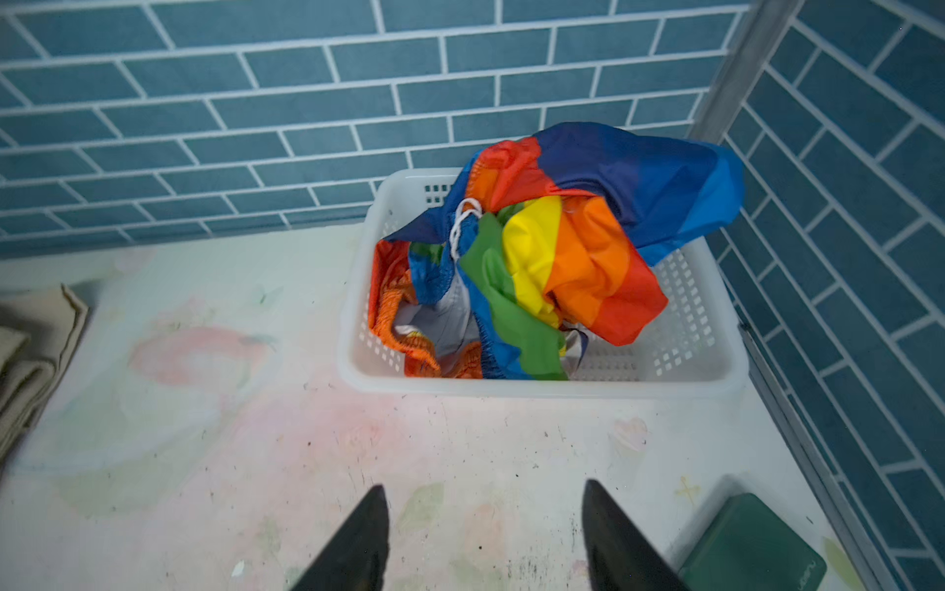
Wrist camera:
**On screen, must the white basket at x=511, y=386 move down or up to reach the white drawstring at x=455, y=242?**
up

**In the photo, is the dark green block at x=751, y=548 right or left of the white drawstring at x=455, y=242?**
right

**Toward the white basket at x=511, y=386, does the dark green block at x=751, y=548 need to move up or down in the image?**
up

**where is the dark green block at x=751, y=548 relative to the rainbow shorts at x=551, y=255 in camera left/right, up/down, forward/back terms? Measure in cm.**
17.6 right; 23.1 down; 2.1 forward

